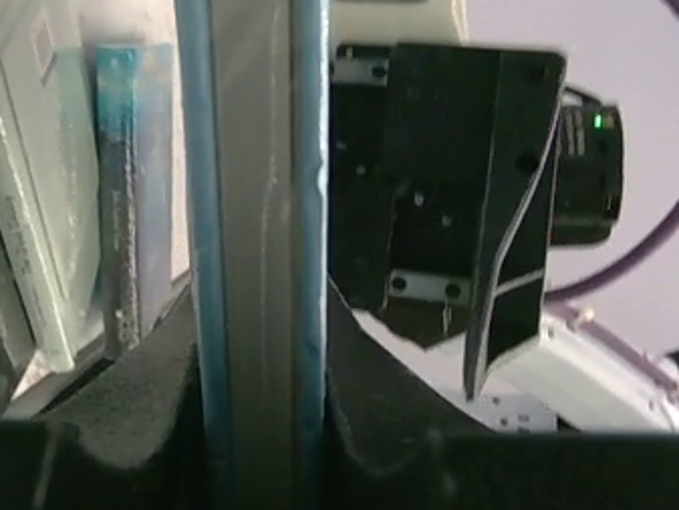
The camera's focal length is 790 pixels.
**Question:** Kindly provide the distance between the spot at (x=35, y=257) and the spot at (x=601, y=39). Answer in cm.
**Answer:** 62.9

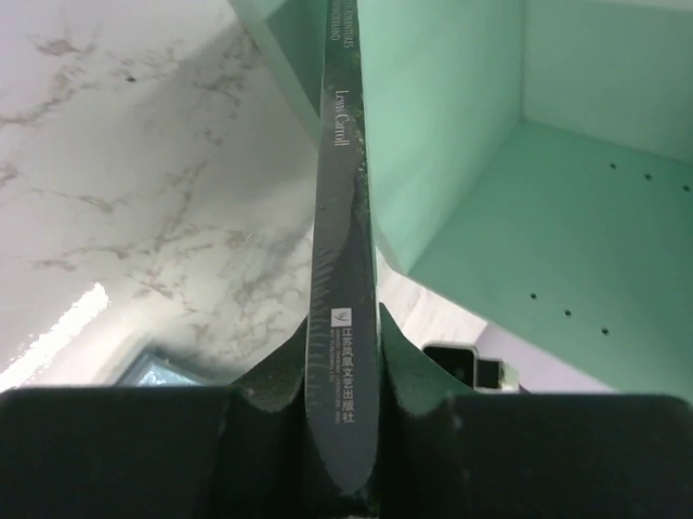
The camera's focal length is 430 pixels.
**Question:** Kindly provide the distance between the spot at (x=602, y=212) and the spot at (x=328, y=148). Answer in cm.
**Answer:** 37.1

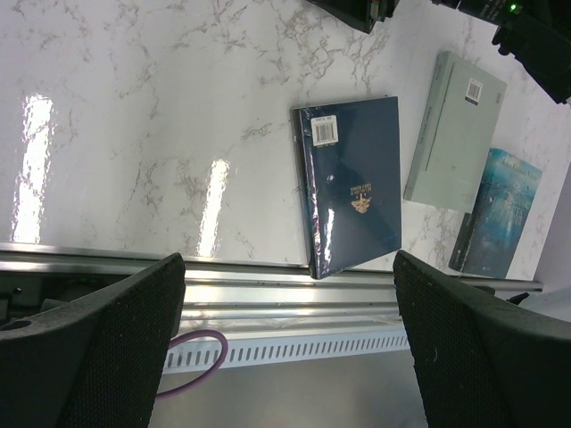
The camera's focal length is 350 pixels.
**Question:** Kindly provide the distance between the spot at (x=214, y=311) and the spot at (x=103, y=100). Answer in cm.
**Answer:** 25.5

